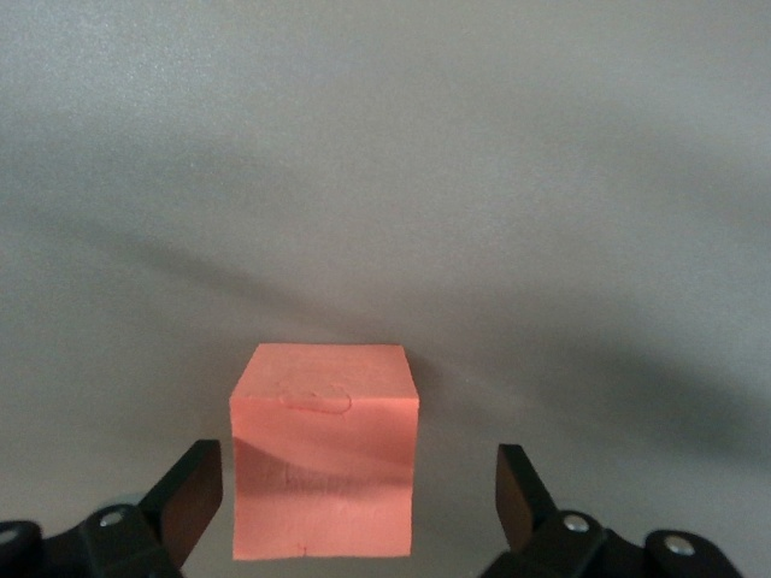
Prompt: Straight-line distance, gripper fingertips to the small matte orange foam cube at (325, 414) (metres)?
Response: 0.036 m

